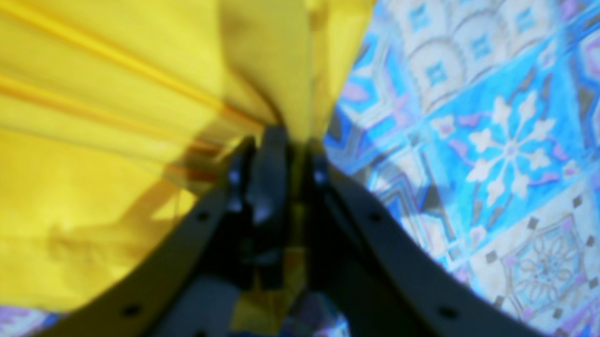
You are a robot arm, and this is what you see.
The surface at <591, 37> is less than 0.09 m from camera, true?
Nope

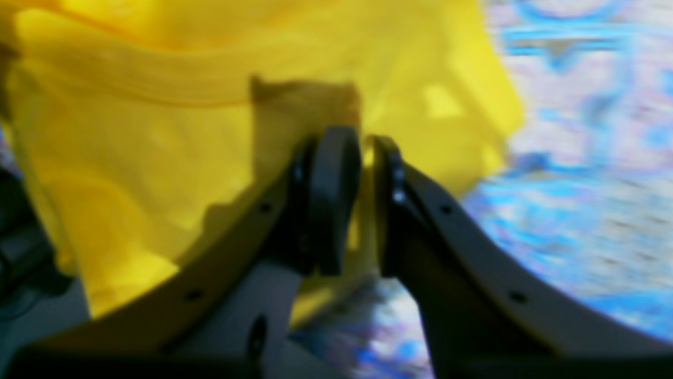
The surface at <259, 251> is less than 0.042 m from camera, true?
Nope

